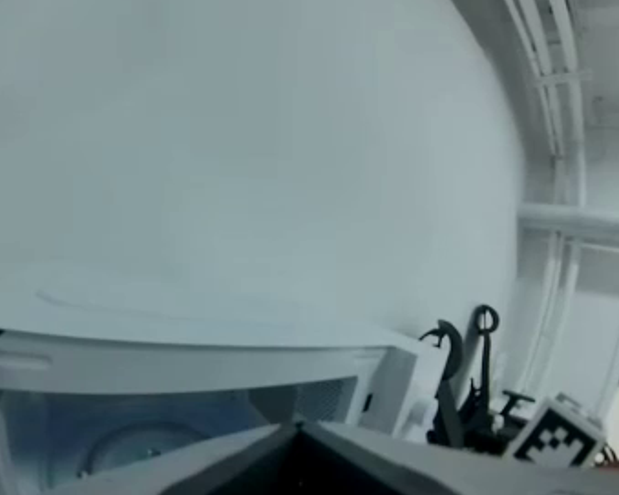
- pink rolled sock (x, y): Can't see any pink rolled sock
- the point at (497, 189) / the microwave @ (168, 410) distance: 83 inches
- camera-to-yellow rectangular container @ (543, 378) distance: No yellow rectangular container visible
